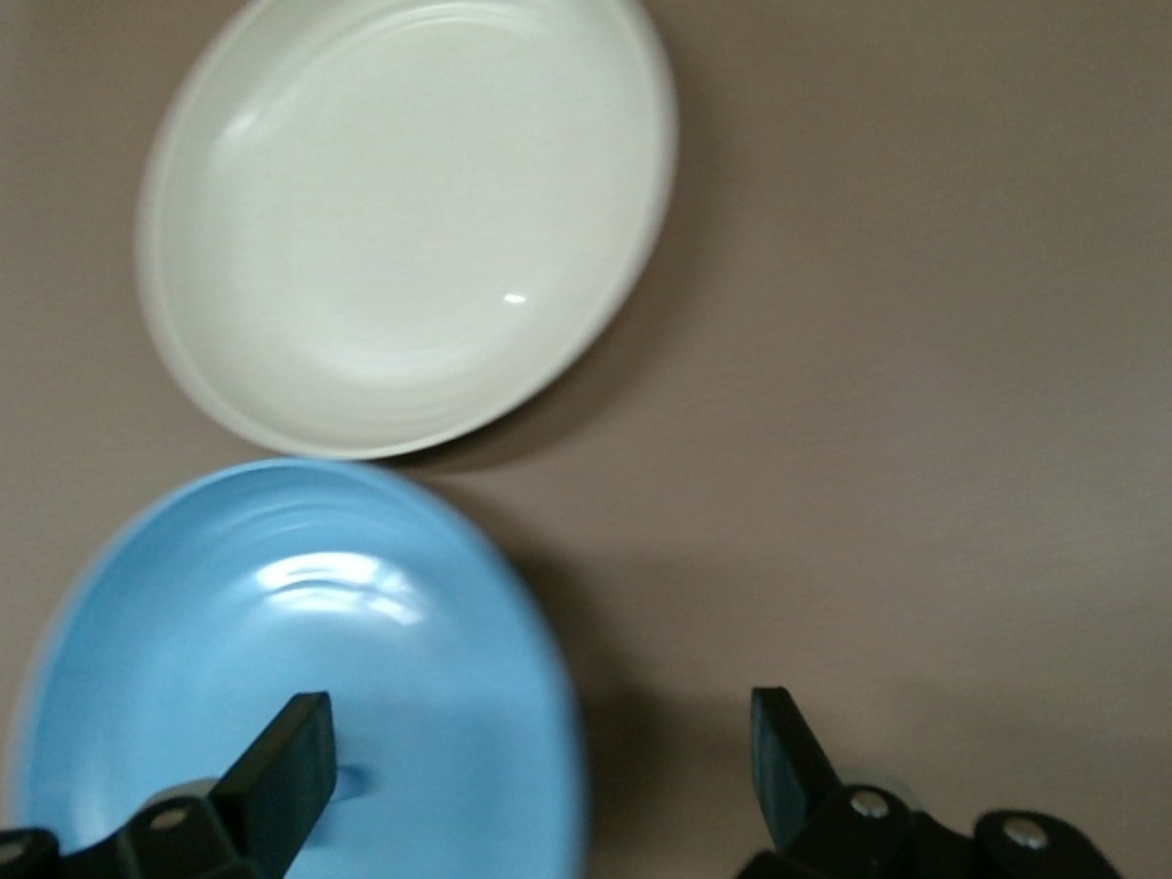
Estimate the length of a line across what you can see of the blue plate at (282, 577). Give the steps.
True span: about 18.0 cm
Edge pixels: (41, 669), (563, 669)
Apparent span = 563 - 41 = 522 px
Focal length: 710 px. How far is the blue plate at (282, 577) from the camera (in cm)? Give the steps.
Distance from the camera = focal length * true span / apparent span = 710 * 18.0 / 522 = 24.5 cm
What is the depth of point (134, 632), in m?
0.249
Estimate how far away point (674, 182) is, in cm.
24.5
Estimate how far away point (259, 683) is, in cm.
24.9
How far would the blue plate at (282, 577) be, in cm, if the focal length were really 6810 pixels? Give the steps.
Distance from the camera = focal length * true span / apparent span = 6810 * 18.0 / 522 = 234.8 cm
